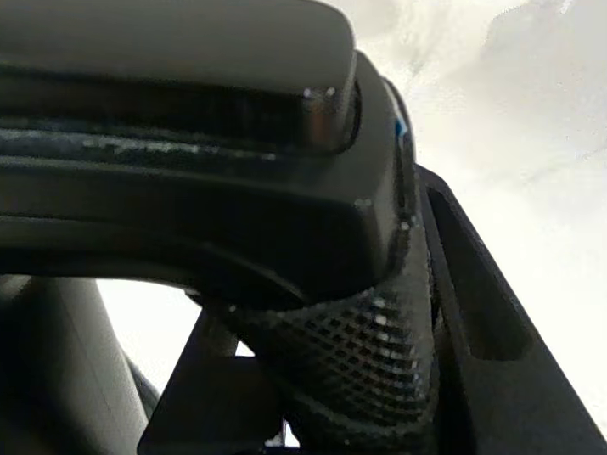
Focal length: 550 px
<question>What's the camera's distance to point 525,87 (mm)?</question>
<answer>301 millimeters</answer>
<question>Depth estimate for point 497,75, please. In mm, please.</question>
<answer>310 millimeters</answer>
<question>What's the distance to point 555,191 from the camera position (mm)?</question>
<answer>320 millimeters</answer>
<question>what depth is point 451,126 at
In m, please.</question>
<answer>0.348 meters</answer>
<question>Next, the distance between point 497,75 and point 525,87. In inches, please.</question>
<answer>0.7 inches</answer>
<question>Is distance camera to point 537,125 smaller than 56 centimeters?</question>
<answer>Yes</answer>
